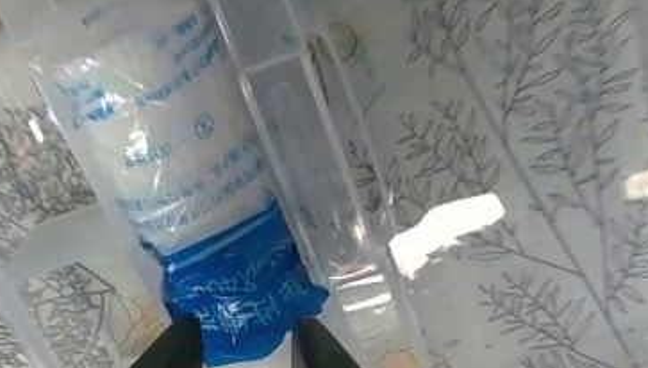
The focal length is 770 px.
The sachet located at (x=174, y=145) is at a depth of 14.0 centimeters.
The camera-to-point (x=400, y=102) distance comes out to 17.7 centimeters.
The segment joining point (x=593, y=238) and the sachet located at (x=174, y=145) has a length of 10.9 centimeters.
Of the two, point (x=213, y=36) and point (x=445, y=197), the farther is point (x=445, y=197).
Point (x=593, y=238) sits 19.4 centimeters from the camera.
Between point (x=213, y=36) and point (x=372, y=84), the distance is 4.3 centimeters.
